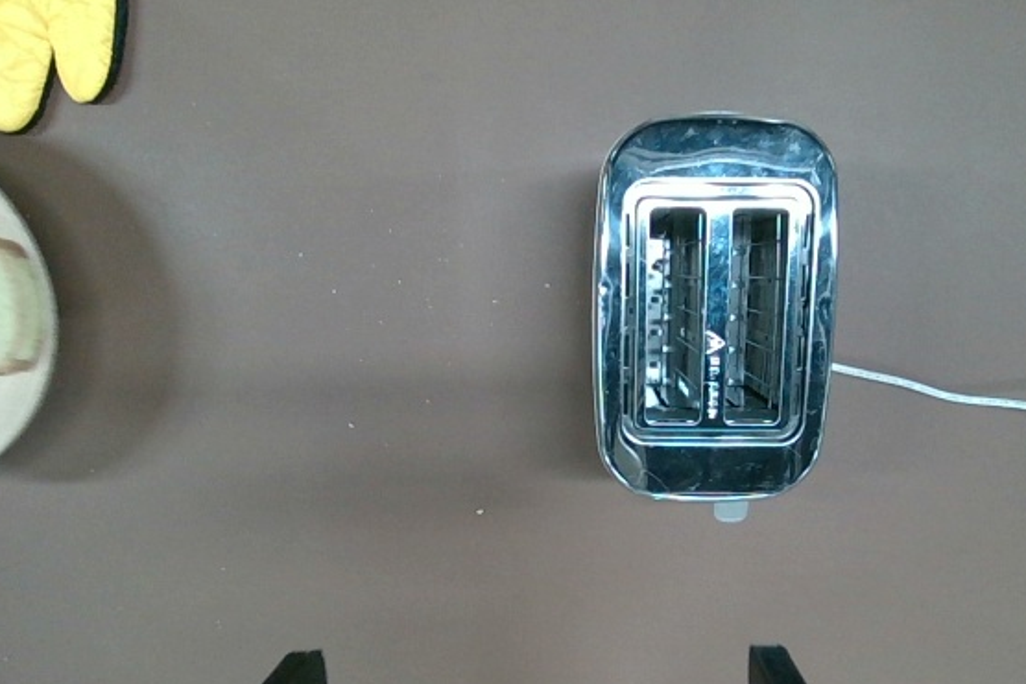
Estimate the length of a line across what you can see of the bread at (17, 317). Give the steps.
Physical size ≈ 10.9 cm
Endpoints: (17, 244), (17, 371)
Apparent size = 371 − 244 = 127 px
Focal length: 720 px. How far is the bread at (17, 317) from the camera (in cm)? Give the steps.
Distance from the camera = focal length × physical size ÷ apparent size = 720 × 10.9 ÷ 127 = 61.8 cm
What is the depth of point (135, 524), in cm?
66.8
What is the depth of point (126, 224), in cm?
61.8
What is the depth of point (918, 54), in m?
0.594
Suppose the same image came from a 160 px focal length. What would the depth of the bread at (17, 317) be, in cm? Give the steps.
Distance from the camera = focal length × physical size ÷ apparent size = 160 × 10.9 ÷ 127 = 13.7 cm
